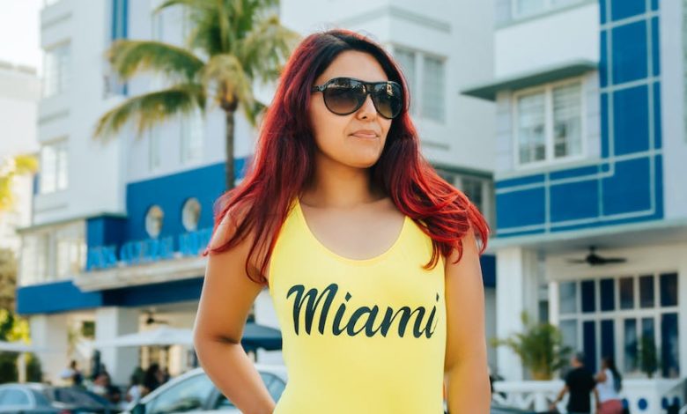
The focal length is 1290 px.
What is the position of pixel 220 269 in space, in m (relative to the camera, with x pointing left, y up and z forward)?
(0.25, -0.13, 2.67)

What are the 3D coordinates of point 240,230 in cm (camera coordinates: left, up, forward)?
(21, -5, 263)

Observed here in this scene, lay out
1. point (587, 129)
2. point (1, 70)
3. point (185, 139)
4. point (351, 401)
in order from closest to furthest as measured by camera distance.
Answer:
point (351, 401) < point (587, 129) < point (185, 139) < point (1, 70)

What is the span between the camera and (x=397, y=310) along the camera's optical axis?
2463 millimetres

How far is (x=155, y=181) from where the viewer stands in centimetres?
3375

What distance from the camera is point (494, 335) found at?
2903cm

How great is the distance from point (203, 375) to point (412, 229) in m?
8.89

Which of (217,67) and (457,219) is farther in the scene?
(217,67)

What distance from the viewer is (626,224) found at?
69.9 feet

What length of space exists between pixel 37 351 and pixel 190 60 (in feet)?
45.9

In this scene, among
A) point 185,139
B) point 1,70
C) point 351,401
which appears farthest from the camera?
point 1,70

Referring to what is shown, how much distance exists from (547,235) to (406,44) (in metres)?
6.11

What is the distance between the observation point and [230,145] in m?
23.1

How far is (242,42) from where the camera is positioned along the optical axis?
23344 millimetres

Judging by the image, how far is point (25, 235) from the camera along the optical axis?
3797 centimetres

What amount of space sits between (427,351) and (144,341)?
23.2 m

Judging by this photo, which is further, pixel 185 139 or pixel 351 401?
pixel 185 139

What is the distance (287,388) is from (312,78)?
0.65 m

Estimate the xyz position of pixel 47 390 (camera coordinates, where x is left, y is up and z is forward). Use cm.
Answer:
(444, -275, 1939)

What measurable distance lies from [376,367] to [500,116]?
860 inches

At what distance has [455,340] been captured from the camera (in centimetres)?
258

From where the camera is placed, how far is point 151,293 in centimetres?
3384
